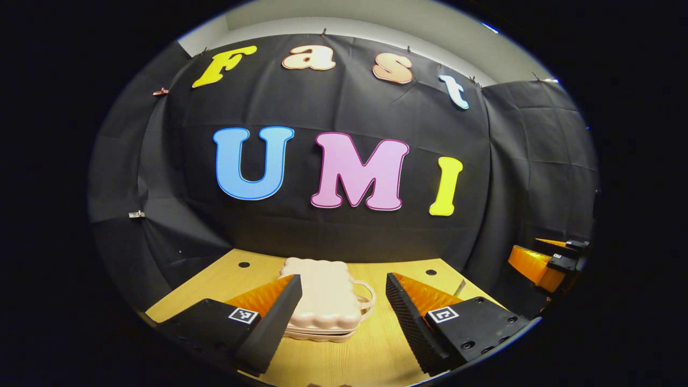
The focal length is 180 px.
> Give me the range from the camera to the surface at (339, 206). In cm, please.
About 64.2 centimeters from the camera.
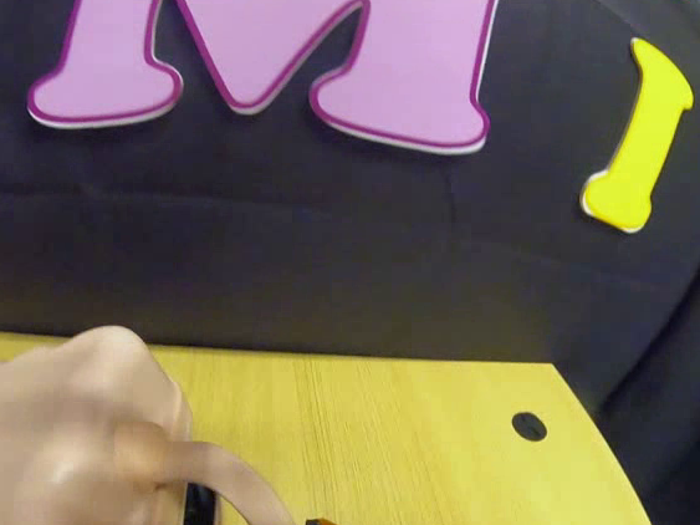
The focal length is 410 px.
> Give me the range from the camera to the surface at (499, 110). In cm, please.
About 29.9 centimeters from the camera.
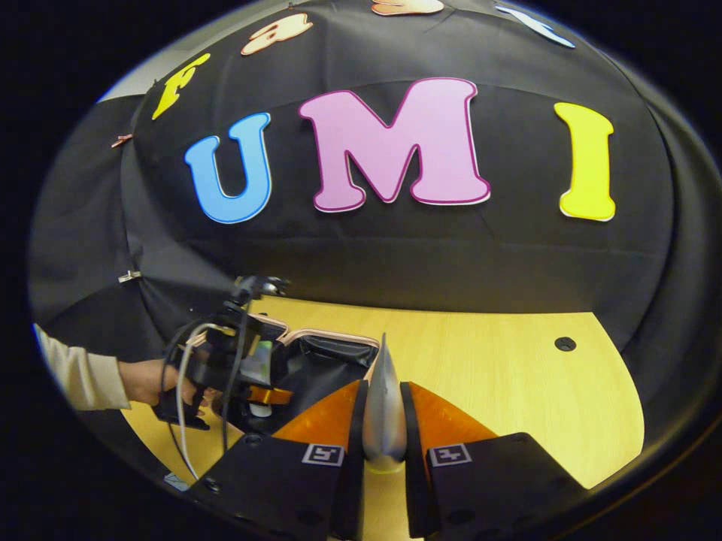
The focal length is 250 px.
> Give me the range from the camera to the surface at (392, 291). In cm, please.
About 61.3 centimeters from the camera.
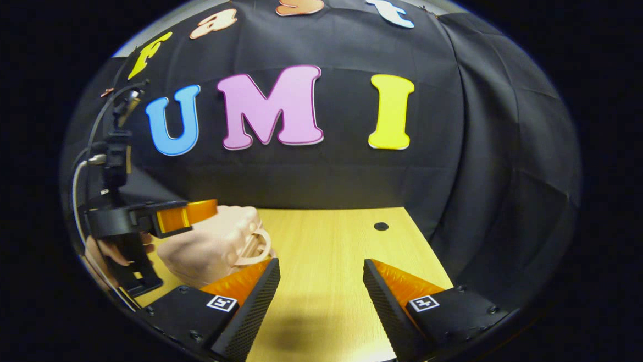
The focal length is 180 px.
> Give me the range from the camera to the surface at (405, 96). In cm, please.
About 50.6 centimeters from the camera.
